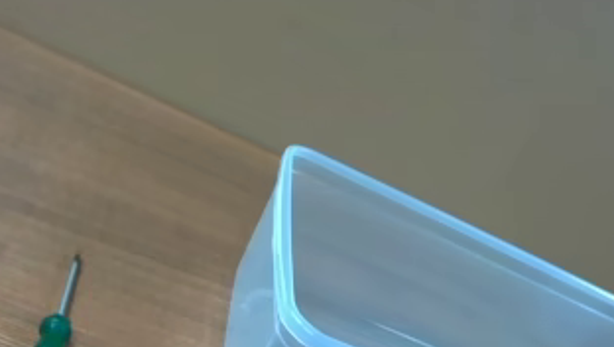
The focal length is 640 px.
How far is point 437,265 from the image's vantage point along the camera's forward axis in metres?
0.413

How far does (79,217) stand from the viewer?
0.396 m

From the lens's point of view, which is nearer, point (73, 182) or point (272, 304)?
point (272, 304)

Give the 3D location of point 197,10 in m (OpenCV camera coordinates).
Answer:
(-0.097, -0.142, 0.577)

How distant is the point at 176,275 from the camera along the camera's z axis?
0.395m

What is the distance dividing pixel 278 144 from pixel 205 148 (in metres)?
0.093

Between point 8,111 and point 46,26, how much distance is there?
15.0 cm

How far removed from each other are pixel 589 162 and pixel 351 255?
353 millimetres

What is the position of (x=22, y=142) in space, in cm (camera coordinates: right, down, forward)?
(-19.5, -2.1, 43.4)

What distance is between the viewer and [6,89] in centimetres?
48.5

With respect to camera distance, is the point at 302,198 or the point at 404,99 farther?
the point at 404,99

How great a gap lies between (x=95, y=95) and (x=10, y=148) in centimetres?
13.6

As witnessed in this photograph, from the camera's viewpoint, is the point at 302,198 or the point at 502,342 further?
the point at 502,342

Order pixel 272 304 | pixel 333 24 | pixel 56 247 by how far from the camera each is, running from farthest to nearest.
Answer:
1. pixel 333 24
2. pixel 56 247
3. pixel 272 304

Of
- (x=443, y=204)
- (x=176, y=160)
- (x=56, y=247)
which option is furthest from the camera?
(x=443, y=204)

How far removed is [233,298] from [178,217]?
0.082 m

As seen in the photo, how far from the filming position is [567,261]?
703 millimetres

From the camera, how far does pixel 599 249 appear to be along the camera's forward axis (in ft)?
2.284

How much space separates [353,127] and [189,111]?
0.158 m

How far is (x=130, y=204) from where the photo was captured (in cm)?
43.7

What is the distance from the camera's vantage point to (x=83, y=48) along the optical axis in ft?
1.933

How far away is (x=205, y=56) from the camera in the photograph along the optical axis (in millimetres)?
595

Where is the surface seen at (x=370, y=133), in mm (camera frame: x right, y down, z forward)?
(62, -38, 631)
